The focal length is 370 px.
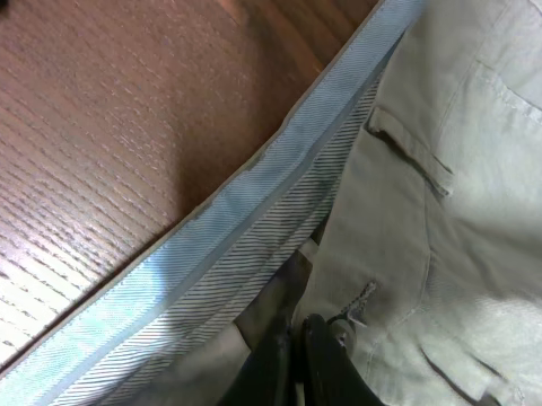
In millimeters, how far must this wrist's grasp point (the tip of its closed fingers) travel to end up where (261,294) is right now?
70

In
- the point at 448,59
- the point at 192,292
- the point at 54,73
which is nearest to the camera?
the point at 54,73

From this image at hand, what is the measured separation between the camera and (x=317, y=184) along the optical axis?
0.17m

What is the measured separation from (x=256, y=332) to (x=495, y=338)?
0.13 m

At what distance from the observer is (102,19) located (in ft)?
0.45

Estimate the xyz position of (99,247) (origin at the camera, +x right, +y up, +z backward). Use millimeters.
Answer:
(-64, -17, -144)

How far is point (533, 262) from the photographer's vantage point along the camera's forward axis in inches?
7.86

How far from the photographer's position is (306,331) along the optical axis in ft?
0.27

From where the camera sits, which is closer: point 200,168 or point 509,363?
point 200,168

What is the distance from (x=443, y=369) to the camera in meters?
0.19

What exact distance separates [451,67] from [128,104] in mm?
154

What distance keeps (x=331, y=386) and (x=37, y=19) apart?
14.8 cm

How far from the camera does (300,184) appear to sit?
0.540 ft

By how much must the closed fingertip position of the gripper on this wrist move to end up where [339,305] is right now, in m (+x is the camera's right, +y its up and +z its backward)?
(0.026, -0.015, -0.078)

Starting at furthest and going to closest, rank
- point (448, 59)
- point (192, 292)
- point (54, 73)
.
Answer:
point (448, 59)
point (192, 292)
point (54, 73)

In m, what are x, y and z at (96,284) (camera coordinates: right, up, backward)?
(-0.066, -0.031, -0.144)

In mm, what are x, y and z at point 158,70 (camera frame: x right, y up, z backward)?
(-42, 50, -143)

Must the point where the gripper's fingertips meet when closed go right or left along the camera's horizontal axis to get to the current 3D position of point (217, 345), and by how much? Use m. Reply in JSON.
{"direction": "left", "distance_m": 0.029}

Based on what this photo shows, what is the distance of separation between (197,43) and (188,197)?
0.199 feet

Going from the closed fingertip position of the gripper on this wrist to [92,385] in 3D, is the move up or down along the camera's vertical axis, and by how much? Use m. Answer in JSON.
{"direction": "down", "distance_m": 0.037}

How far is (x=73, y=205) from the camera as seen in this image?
140mm

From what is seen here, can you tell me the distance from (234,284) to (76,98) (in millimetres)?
94

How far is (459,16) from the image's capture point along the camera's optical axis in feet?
0.59

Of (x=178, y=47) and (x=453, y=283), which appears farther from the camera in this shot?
(x=453, y=283)

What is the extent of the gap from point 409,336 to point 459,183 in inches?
3.30

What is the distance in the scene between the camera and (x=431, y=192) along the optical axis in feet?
0.60
